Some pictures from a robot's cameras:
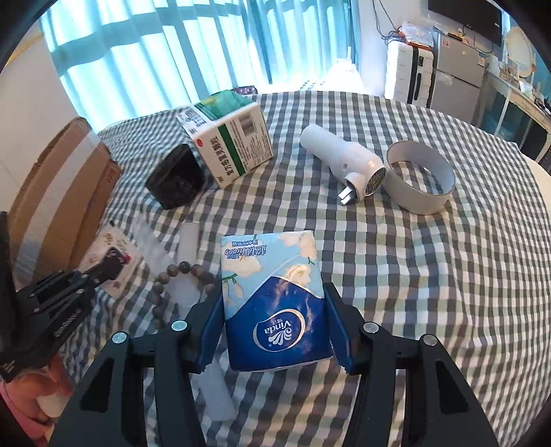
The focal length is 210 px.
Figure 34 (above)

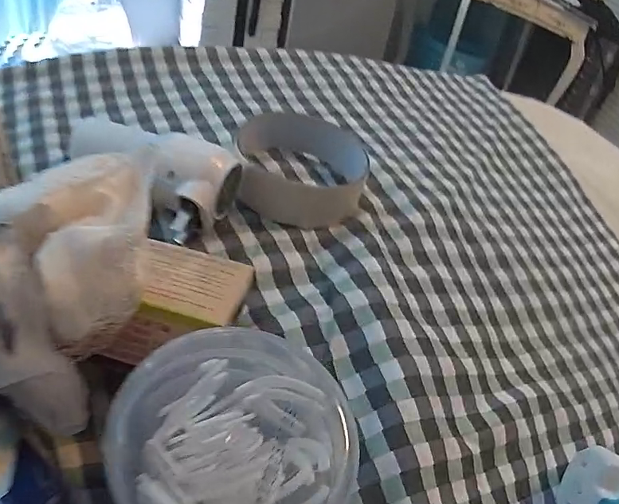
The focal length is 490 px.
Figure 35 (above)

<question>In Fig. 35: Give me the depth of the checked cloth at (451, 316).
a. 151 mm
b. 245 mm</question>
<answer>b.</answer>
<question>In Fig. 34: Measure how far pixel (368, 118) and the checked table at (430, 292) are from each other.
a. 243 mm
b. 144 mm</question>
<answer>a.</answer>
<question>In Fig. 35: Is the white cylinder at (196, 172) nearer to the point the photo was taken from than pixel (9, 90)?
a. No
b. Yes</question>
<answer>b.</answer>
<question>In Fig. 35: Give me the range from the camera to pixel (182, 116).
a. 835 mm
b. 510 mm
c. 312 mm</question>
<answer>c.</answer>
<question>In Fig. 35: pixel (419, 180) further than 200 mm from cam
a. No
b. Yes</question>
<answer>b.</answer>
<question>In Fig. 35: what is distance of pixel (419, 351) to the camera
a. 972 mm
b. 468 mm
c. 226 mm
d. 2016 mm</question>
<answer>c.</answer>
